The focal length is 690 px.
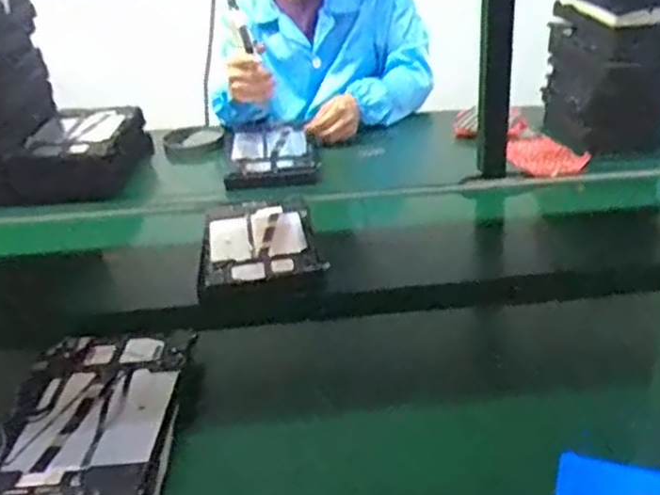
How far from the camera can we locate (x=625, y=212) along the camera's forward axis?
1066 millimetres

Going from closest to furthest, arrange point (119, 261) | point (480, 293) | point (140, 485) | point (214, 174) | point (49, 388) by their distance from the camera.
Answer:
point (140, 485) → point (49, 388) → point (480, 293) → point (119, 261) → point (214, 174)

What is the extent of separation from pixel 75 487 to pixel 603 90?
993 mm

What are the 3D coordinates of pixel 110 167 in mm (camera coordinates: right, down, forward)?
(-374, -137, 1236)

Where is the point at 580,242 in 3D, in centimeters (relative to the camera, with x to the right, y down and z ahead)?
(40.5, -0.9, 107.9)

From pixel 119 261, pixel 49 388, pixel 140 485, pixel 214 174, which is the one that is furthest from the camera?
pixel 214 174

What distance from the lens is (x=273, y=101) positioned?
55.54 inches

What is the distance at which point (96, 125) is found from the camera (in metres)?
1.313

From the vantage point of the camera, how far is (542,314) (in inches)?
31.88

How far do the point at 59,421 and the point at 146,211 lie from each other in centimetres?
55.0

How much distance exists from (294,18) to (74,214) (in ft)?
2.000

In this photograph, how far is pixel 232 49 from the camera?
1286 millimetres

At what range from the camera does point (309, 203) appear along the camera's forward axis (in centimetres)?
112.4

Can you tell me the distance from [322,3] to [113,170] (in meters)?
0.517

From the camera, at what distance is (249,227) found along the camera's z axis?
1.042m

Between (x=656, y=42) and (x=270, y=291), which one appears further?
(x=656, y=42)

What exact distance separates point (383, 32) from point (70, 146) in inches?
25.46

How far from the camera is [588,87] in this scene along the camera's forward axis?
1.137m

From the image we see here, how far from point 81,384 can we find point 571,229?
76.0 centimetres

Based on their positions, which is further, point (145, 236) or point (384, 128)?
point (384, 128)

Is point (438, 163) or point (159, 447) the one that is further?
point (438, 163)

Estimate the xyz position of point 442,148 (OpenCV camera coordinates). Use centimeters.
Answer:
(22.0, -19.2, 132.8)

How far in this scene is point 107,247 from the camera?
3.612 ft
